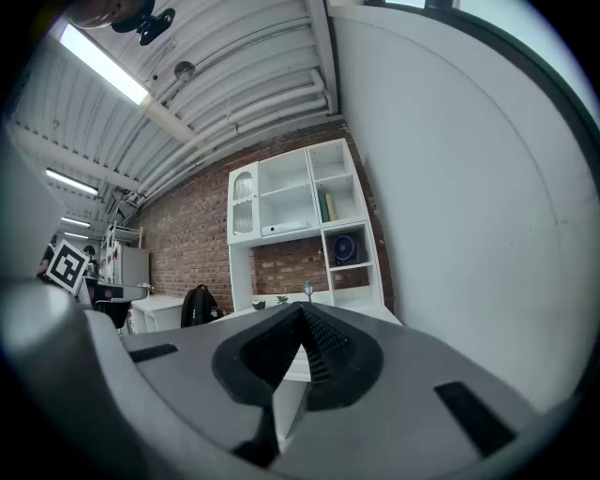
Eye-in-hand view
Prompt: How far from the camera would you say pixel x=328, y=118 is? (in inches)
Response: 56.4 inches

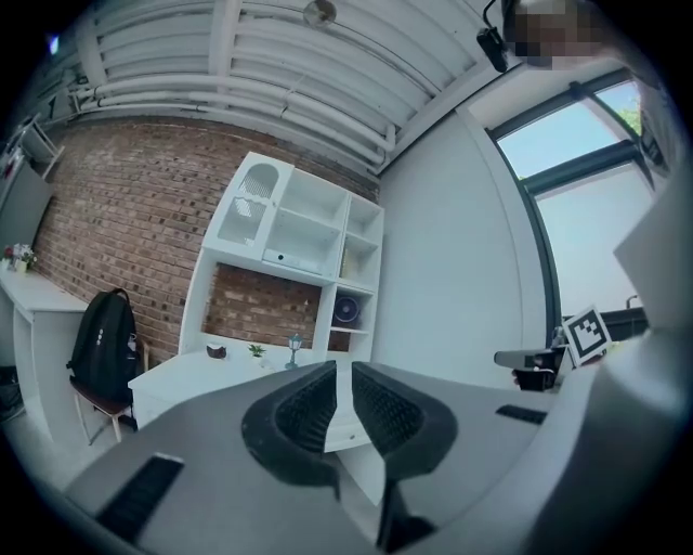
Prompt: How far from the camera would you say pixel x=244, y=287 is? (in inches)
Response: 38.6 inches

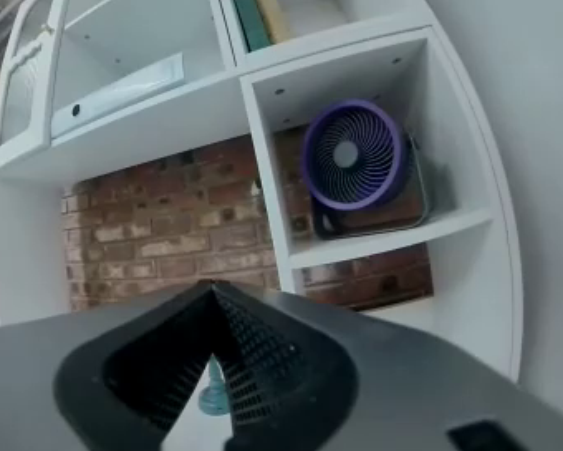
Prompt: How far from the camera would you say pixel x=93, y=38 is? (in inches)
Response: 15.9 inches

